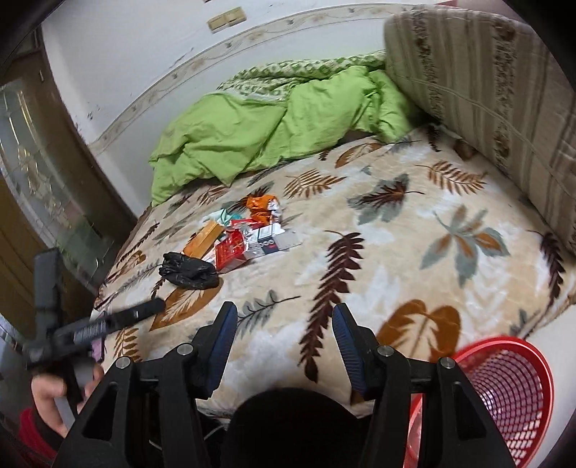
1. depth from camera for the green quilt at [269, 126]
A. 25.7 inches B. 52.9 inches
A
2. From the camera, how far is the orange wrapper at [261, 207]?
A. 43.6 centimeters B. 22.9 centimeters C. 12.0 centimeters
A
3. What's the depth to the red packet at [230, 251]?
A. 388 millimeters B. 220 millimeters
A
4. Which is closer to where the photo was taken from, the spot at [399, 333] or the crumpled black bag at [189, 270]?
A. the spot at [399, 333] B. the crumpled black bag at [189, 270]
A
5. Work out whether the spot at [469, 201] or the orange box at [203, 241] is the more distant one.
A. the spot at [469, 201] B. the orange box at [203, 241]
B
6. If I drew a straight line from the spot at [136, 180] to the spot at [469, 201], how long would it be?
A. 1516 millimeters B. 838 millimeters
A
